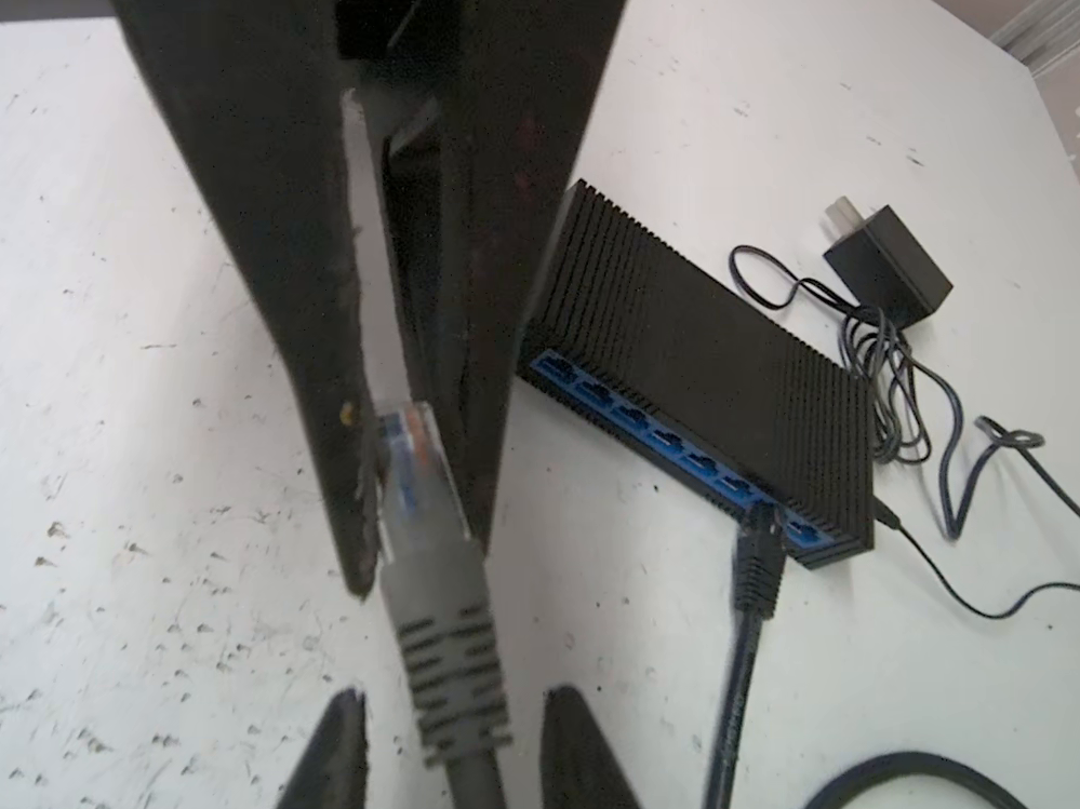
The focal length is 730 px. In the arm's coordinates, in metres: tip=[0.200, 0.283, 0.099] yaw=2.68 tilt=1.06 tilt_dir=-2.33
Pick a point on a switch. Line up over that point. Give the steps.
Switch: pixel (691, 351)
Spot straight below the gripper: (448, 720)
Error right in the picture: about 0.125 m
Error up in the picture: about 0.107 m
Picture right, in the arm's axes = (cos(yaw), sin(yaw)) = (cos(2.68), sin(2.68)) = (-0.895, 0.445)
Picture up, in the arm's axes = (-sin(yaw), cos(yaw)) = (-0.445, -0.895)
Move = error right * picture right + error up * picture up = 0.125 * (-0.895, 0.445) + 0.107 * (-0.445, -0.895) = (-0.159, -0.040) m
New position = tip + move = (0.200, 0.283) + (-0.159, -0.040) = (0.041, 0.243) m
Distance to move = sqrt((-0.159)^2 + (-0.040)^2) = 0.164 m
Lined up before moving (within 0.02 m)? 0.164 >= 0.02, so no
